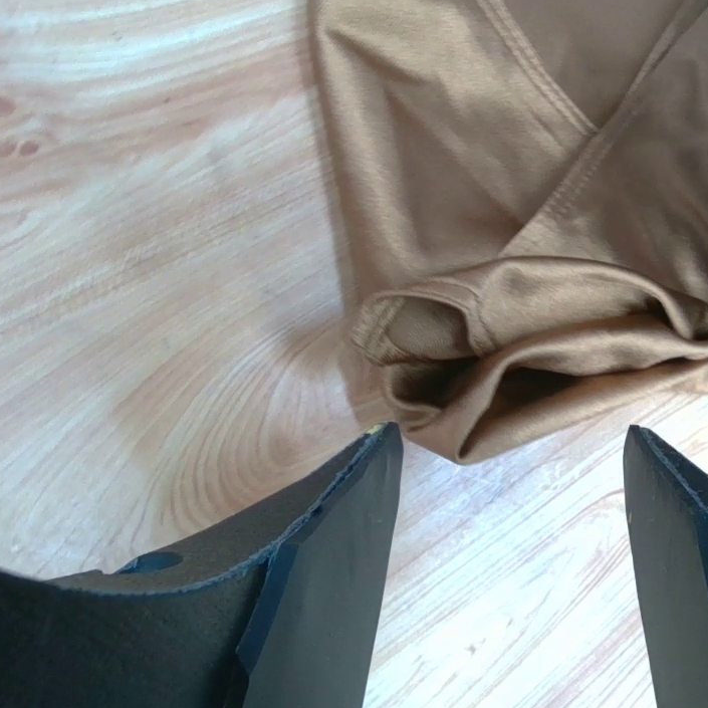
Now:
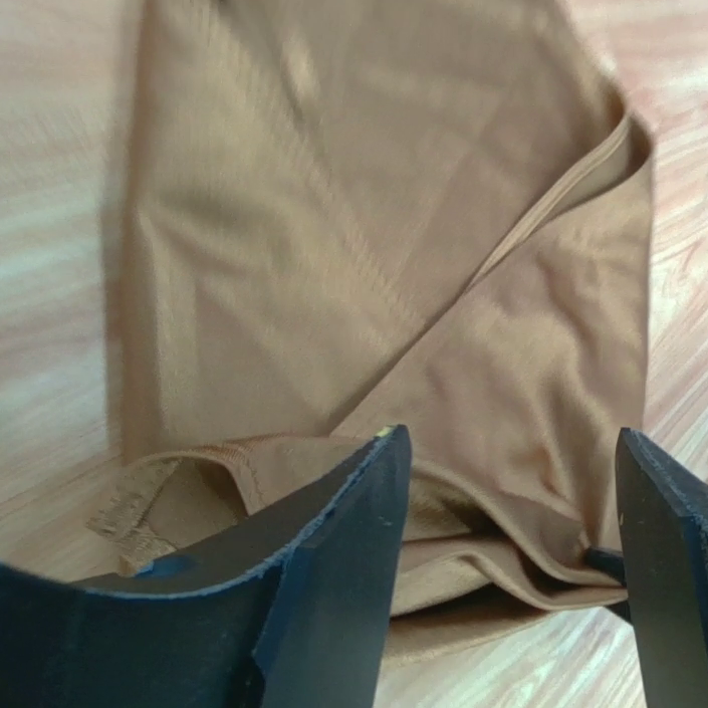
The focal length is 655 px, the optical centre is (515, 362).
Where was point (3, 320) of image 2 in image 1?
[211, 71]
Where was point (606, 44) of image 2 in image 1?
out of view
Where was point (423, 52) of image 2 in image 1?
out of view
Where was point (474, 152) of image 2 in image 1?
out of view
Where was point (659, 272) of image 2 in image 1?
out of view
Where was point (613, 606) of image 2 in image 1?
out of view
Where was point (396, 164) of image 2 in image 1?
out of view
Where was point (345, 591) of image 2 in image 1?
on the gripper
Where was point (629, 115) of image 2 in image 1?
out of view
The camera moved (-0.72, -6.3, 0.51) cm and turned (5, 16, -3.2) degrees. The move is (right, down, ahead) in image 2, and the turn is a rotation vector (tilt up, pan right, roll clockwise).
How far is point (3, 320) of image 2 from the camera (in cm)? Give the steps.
Same point in image 1: (211, 71)
Lens distortion: too large to triangulate
Depth by eye: about 15.3 cm
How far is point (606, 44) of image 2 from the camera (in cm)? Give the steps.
Same point in image 1: out of view, so can't triangulate
Depth by eye: about 33.5 cm
